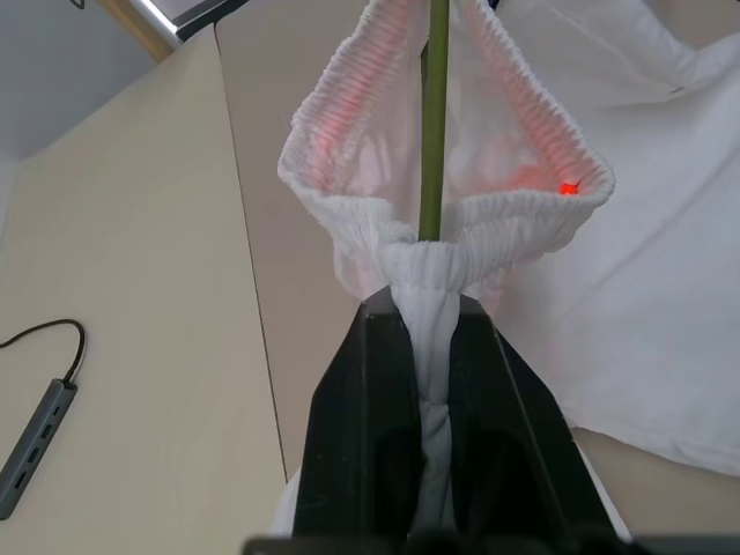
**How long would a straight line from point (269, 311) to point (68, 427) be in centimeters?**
22.3 cm

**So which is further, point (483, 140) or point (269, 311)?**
point (269, 311)

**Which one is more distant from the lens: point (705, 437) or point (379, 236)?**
point (705, 437)

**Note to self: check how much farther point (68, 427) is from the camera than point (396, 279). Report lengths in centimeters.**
32.0 cm

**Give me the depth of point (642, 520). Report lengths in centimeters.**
19.9 cm

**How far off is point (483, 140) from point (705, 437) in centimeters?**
16.5 cm

